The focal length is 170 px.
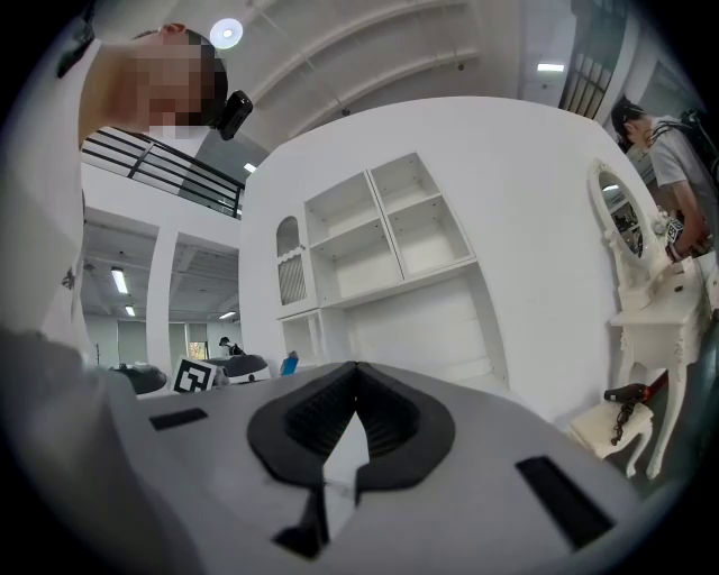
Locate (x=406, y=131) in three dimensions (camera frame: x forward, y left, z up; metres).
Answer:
(1.001, -0.345, 1.119)

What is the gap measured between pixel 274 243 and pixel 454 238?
99.0 centimetres

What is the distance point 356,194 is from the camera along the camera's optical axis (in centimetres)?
96.2

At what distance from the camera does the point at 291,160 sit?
5.270ft

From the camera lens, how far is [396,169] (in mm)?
807

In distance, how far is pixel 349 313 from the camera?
3.298ft

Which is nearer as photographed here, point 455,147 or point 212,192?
point 455,147

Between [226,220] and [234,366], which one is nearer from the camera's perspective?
[234,366]

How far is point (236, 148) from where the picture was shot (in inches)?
118.78

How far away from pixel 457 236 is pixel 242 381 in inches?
58.47

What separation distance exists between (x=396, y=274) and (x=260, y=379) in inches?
46.83

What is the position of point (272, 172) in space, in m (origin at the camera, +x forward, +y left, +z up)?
(1.765, 1.089, 1.362)

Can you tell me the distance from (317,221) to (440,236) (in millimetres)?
727

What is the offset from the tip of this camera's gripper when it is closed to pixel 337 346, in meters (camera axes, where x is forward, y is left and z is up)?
(0.695, 0.103, -0.267)

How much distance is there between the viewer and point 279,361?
1249mm

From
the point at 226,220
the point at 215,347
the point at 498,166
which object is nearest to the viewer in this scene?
the point at 498,166

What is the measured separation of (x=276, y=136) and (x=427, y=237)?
483.9 cm

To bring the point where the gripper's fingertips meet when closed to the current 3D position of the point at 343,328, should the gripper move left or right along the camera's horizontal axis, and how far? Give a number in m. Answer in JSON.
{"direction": "left", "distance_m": 0.084}

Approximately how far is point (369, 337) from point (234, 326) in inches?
283.13

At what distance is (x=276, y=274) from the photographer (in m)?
0.90

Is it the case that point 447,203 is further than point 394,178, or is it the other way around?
point 394,178

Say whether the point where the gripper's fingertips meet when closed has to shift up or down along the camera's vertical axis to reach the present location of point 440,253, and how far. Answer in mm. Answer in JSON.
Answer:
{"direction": "up", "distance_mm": 200}

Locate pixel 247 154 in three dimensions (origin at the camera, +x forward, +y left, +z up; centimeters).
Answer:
(328.3, 288.8, 328.0)

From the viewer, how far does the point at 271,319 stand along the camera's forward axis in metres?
1.34

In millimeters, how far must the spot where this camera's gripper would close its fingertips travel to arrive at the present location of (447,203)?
733

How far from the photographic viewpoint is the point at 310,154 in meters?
1.45

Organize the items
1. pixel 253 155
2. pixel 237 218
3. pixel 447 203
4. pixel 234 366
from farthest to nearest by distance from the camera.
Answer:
pixel 253 155, pixel 237 218, pixel 234 366, pixel 447 203
